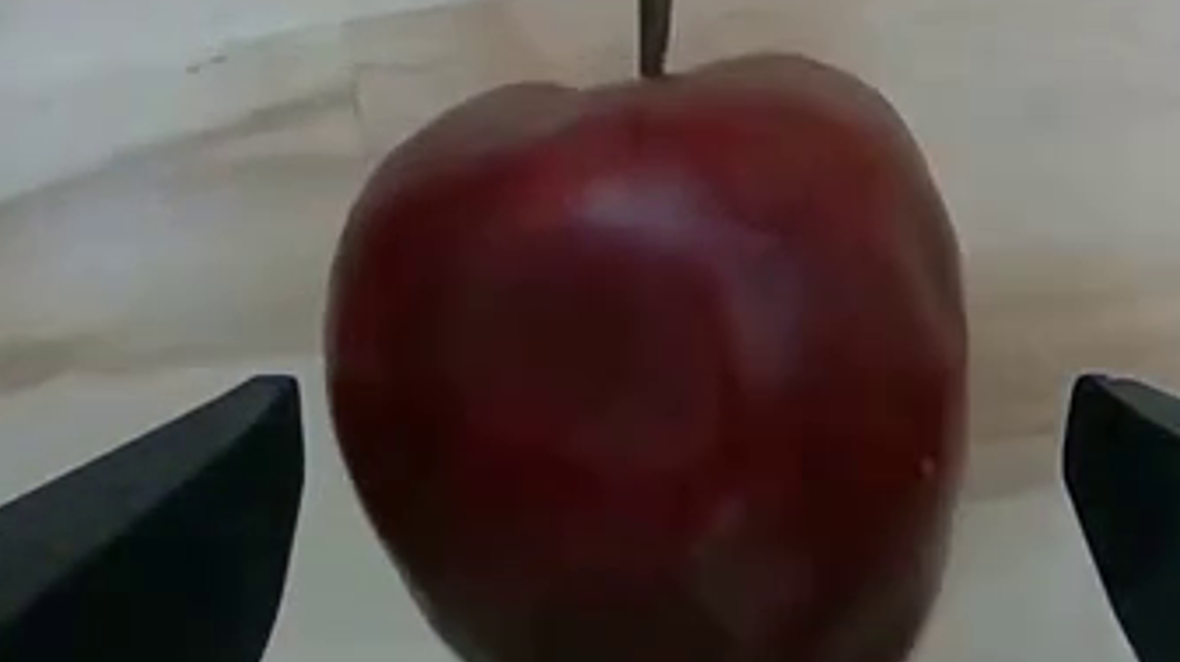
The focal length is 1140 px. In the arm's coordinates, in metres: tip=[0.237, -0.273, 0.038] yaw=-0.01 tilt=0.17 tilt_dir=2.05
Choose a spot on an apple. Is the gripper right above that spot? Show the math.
Apple: pixel (649, 408)
Going straight down, the gripper lands at: (692, 422)
Offset right in the image ≈ -0.004 m
Offset up in the image ≈ 0.007 m
Image right, in the arm's axes = (cos(yaw), sin(yaw)) = (cos(-0.01), sin(-0.01)) = (1.000, -0.010)
Image up, in the arm's axes = (-sin(yaw), cos(yaw)) = (0.010, 1.000)
Move = offset right * image right + offset up * image up = -0.004 * (1.000, -0.010) + 0.007 * (0.010, 1.000) = (-0.004, 0.007) m
Target = tip + move = (0.237, -0.273) + (-0.004, 0.007) = (0.233, -0.266) m
Distance to move = sqrt((-0.004)^2 + 0.007^2) = 0.008 m
Lined up (within 0.02 m)? 0.008 < 0.02, so yes
